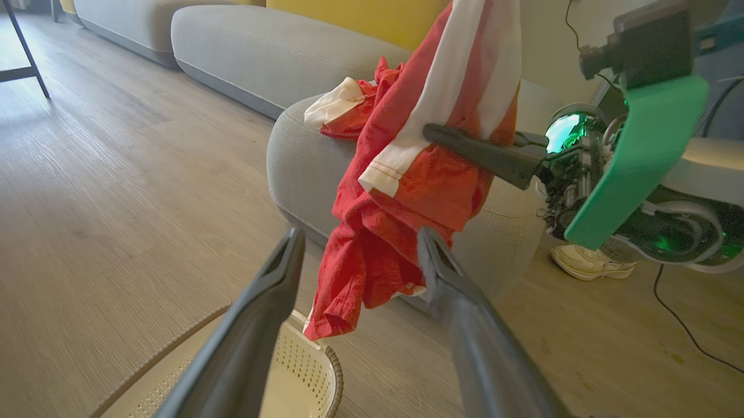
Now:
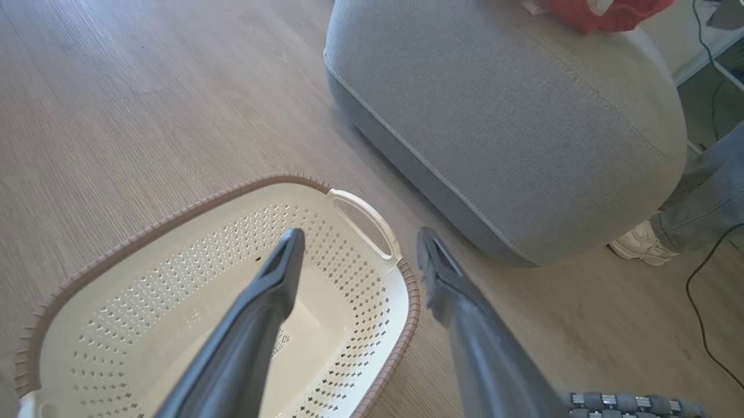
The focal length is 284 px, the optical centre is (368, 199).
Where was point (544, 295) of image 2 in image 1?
hidden
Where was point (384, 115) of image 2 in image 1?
[318, 226]
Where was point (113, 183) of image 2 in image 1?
[118, 333]
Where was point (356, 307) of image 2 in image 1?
[317, 395]
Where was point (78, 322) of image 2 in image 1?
out of view
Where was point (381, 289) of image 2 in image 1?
[324, 374]
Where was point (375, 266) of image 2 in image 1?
[316, 357]
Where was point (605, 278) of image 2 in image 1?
[569, 306]
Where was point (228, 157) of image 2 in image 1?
[206, 289]
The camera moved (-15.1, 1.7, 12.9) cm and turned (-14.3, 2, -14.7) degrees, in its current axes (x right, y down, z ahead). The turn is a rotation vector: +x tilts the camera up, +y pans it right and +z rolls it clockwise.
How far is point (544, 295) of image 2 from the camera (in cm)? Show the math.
Same point in image 1: hidden, so can't triangulate
Depth by eye ≈ 58.3 cm
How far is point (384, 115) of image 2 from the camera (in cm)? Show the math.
Same point in image 1: (318, 226)
Lens distortion: small
Corrected for the turn = (318, 226) rotated by (14.3, -2, 14.7) degrees = (311, 140)
Disparity in x = 311 − 384 = -73 px
Pixels from centre = 311 − 368 = -57 px
Depth = (focal length × move right − pixels from centre × move ahead) ÷ disparity = (284 × (-15.1) − (-57) × 12.9) ÷ (-73) = (-4288.4 − (-735.3)) ÷ (-73) = -3553.1 ÷ (-73) = 48.7 cm
